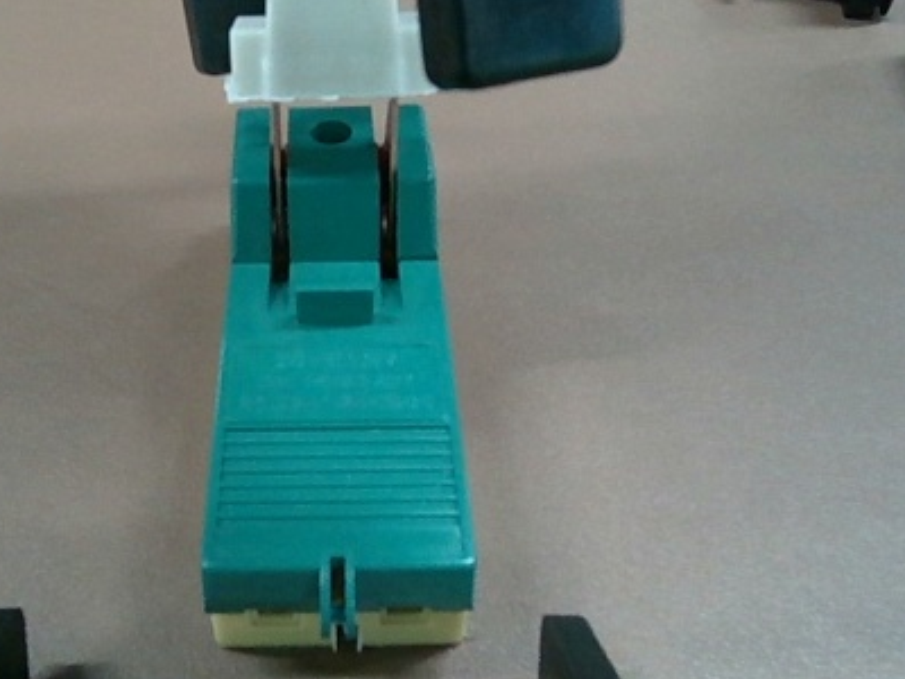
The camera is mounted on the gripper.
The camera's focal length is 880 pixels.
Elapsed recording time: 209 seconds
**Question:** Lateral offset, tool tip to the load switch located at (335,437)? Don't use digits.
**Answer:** Right one centimetre.

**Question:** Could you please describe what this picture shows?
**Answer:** A green knife-style electrical switch with a cream base and a black and white handle stands on a plain brownish-grey surface, with dark gripper tips at the bottom edge.

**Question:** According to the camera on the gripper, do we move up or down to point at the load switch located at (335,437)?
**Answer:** Up.

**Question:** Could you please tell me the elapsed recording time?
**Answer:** 209 seconds

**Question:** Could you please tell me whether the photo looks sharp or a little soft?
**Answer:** The photo looks a little soft and grainy, so fine details are hard to make out.

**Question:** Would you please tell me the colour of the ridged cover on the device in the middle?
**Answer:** The ridged cover is teal green.

